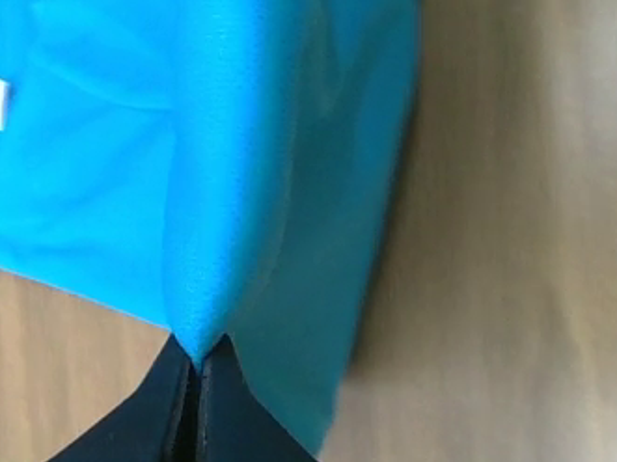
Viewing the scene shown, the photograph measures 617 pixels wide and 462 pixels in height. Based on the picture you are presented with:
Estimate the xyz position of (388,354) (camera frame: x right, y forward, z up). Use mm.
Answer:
(29, 275, -46)

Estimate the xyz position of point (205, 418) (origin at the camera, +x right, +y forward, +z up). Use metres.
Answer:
(-0.014, 0.096, -0.025)

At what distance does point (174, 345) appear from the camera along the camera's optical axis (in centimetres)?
13.4

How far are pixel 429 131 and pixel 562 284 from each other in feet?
0.225

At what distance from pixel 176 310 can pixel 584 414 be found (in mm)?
164

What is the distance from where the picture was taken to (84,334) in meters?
0.357

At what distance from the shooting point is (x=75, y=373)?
0.362 m

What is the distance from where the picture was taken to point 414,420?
270 millimetres

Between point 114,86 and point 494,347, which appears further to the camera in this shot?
point 114,86

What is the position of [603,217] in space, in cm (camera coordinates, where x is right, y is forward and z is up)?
(9.1, 23.8, 0.4)

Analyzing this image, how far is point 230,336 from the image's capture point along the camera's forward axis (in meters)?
0.137

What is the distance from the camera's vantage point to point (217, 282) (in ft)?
0.424

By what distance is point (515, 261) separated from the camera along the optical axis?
252 millimetres

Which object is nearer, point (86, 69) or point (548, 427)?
point (548, 427)

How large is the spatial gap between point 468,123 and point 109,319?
0.194m

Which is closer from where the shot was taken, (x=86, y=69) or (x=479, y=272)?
(x=479, y=272)

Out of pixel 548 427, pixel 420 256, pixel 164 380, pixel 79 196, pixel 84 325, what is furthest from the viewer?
pixel 84 325

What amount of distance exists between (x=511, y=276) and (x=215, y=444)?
7.22 inches

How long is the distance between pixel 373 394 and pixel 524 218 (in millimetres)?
85

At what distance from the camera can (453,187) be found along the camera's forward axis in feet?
0.858

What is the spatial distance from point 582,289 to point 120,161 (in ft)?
0.606

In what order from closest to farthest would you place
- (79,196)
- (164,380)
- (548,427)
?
(164,380), (548,427), (79,196)

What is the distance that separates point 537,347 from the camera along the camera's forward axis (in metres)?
0.248
